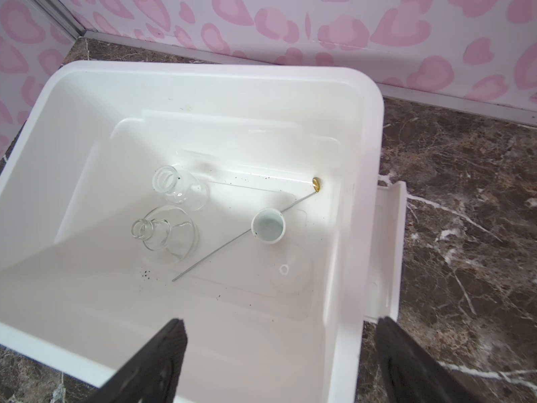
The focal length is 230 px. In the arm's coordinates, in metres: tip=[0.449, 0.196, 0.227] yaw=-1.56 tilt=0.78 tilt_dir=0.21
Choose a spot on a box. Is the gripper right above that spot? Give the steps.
Box: at (202, 71)
Going straight down, the gripper lands at: (307, 293)
Offset right in the image ≈ -0.076 m
Offset up in the image ≈ 0.187 m
Image right, in the arm's axes = (cos(yaw), sin(yaw)) = (cos(-1.56), sin(-1.56)) = (0.011, -1.000)
Image up, in the arm's axes = (-sin(yaw), cos(yaw)) = (1.000, 0.011)
Move = offset right * image right + offset up * image up = -0.076 * (0.011, -1.000) + 0.187 * (1.000, 0.011) = (0.186, 0.078) m
Goal = tip + move = (0.449, 0.196) + (0.186, 0.078) = (0.635, 0.274) m
Length of the move = sqrt(0.186^2 + 0.078^2) = 0.202 m
Lined up (within 0.02 m)? 0.202 >= 0.02, so no
